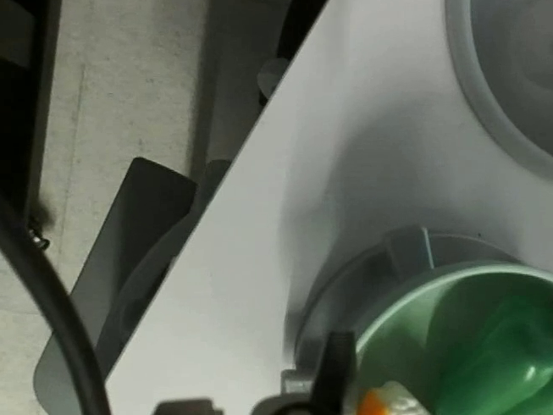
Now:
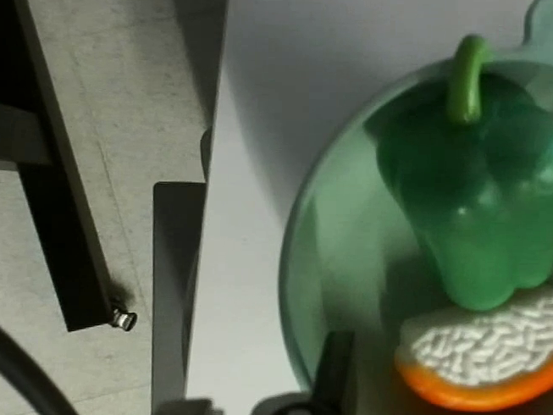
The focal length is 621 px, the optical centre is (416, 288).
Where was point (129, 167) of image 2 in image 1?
[104, 102]
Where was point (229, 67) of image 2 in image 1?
[257, 135]
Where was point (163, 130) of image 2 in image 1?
[152, 82]
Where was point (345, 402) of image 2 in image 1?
on the gripper
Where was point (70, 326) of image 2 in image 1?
out of view
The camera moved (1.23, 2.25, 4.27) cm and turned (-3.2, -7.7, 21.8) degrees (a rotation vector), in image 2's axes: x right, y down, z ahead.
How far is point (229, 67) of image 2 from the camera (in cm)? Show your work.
Same point in image 1: (257, 135)
Lens distortion: small
With the camera's turn undone = (257, 135) rotated by (3.2, 7.7, -21.8) degrees = (290, 157)
Shift in y = 157 − 67 = 90 px
Pixels from centre = 157 − 288 = -131 px
Depth = (focal length × move down − pixels from centre × move ahead) ÷ shift = (621 × 2.25 − (-131) × 4.27) ÷ 90 = (1397.25 − (-559.37)) ÷ 90 = 1956.62 ÷ 90 = 21.7 cm
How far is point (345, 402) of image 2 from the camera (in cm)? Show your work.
Same point in image 1: it moves with the camera, so can't triangulate
Depth ≈ 13.0 cm
